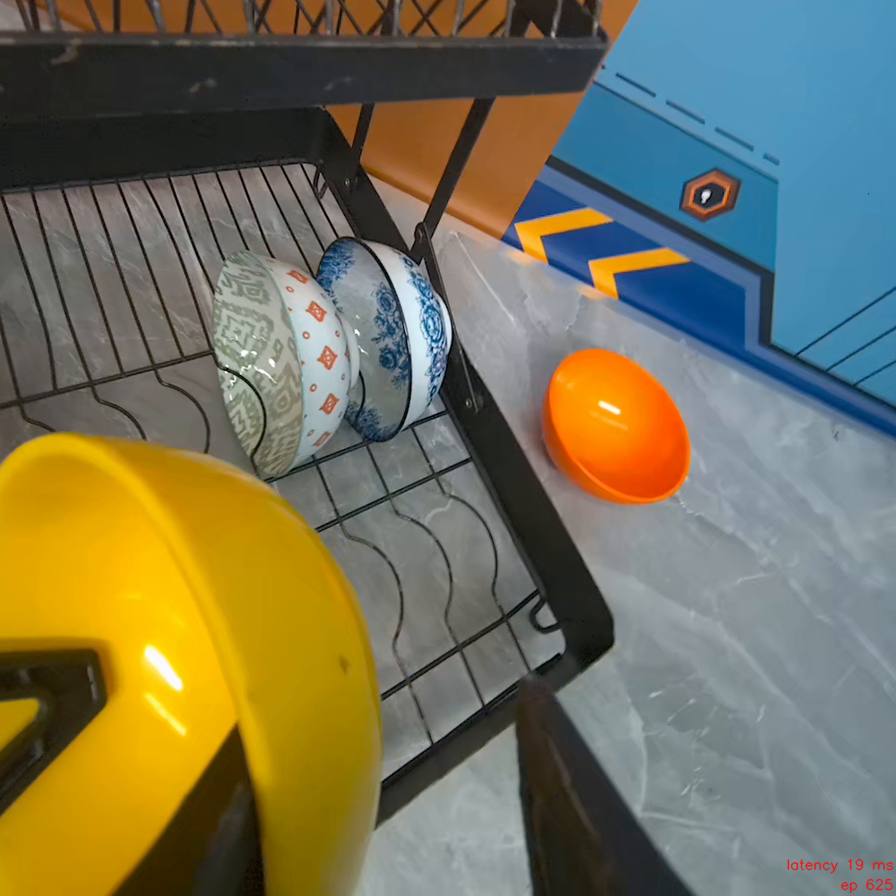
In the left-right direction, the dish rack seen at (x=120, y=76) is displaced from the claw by 2.6 inches to the left.
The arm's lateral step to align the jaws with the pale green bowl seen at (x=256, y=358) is 3.7 inches to the left.
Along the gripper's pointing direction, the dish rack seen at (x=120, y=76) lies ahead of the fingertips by 3.4 inches.
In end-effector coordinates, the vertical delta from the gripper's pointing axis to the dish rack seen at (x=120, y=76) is 3.7 inches up.
